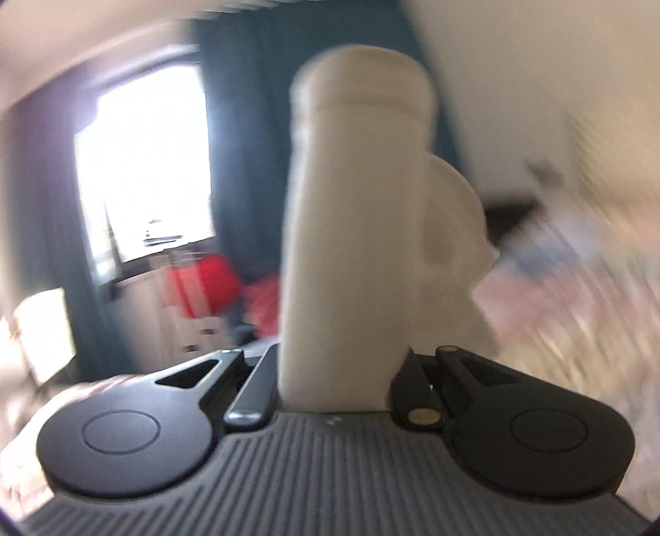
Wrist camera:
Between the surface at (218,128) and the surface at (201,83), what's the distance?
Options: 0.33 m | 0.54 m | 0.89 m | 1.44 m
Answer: 0.33 m
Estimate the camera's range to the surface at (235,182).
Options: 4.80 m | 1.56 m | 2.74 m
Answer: 1.56 m
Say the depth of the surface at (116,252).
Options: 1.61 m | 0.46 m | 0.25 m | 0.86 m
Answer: 1.61 m
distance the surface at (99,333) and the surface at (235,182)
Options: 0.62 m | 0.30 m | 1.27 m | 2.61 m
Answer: 1.27 m
